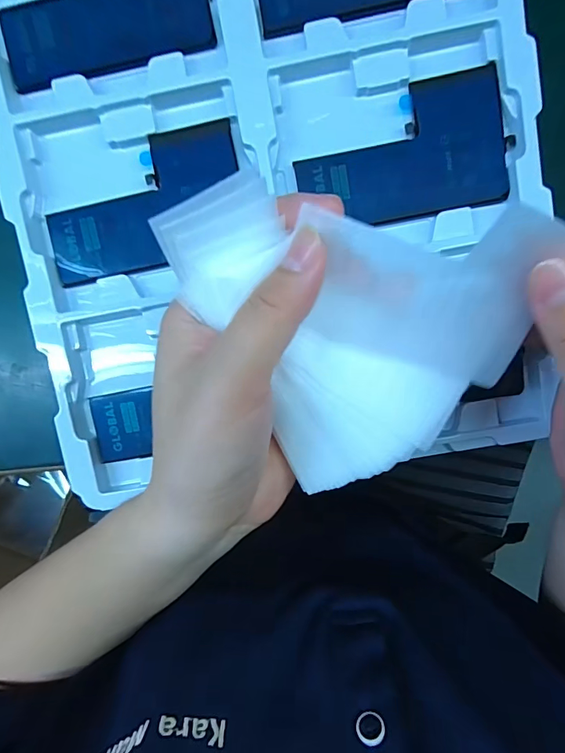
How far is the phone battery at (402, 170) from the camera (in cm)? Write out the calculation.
Opposite edges: (295, 174), (504, 131)
Actual span ≈ 11.1 cm
Span in the image = √((504 - 295)² + (174 - 131)²) = 213 px
Focal length ≈ 410 px
Depth = focal length · actual span / span in the image = 410 · 11.1 / 213 = 21.4 cm
